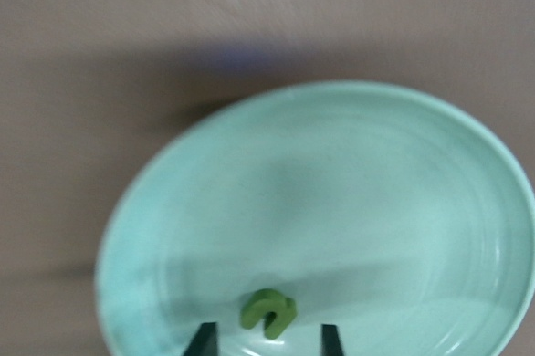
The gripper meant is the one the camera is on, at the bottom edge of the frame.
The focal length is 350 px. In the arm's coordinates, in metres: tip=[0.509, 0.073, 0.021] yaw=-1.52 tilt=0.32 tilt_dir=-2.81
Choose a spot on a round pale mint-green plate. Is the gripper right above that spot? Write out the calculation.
Round pale mint-green plate: pixel (438, 205)
Where the gripper would land: (269, 322)
Offset right in the image ~ 0.080 m
Offset up in the image ~ 0.058 m
Image right, in the arm's axes = (cos(yaw), sin(yaw)) = (cos(-1.52), sin(-1.52)) = (0.051, -0.999)
Image up, in the arm's axes = (-sin(yaw), cos(yaw)) = (0.999, 0.051)
Move = offset right * image right + offset up * image up = 0.080 * (0.051, -0.999) + 0.058 * (0.999, 0.051) = (0.062, -0.077) m
Target = tip + move = (0.509, 0.073) + (0.062, -0.077) = (0.571, -0.004) m
Distance to move = sqrt(0.062**2 + (-0.077)**2) = 0.099 m
Lined up (within 0.02 m)? 0.099 >= 0.02, so no
